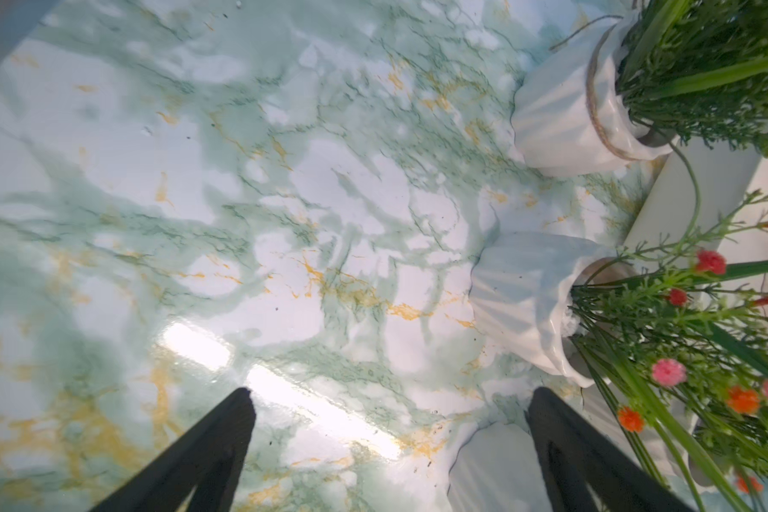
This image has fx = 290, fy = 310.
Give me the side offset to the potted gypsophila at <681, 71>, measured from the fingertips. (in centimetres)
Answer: Roughly 15.1 centimetres to the right.
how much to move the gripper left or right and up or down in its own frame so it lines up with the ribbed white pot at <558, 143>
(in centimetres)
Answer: You'd move 12.6 centimetres to the right and 5.4 centimetres up.
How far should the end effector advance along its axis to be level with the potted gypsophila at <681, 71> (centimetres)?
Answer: The potted gypsophila at <681, 71>: 10.4 centimetres.
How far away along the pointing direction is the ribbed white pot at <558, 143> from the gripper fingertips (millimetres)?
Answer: 154 millimetres forward.
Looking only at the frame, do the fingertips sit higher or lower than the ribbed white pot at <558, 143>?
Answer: In the frame, the fingertips appear lower than the ribbed white pot at <558, 143>.
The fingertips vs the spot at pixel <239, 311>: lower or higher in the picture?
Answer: The fingertips are lower in the picture.
